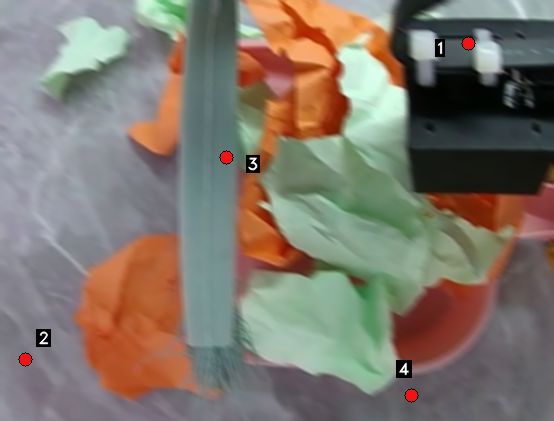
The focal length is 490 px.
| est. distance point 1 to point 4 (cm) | 16 |
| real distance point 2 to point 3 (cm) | 22 |
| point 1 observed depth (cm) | 11 |
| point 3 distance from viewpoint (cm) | 8 |
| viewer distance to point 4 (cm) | 21 |
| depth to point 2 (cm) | 23 |
